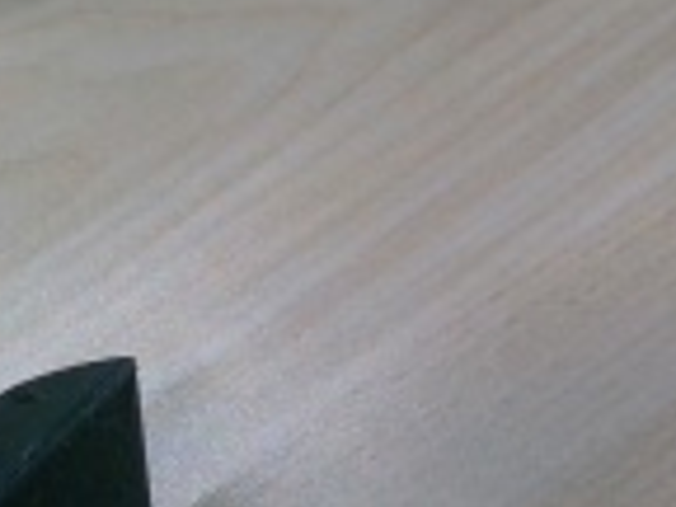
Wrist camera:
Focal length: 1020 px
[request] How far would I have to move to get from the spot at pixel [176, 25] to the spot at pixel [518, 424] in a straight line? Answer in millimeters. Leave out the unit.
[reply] 93
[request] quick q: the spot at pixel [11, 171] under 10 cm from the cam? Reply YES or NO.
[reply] NO
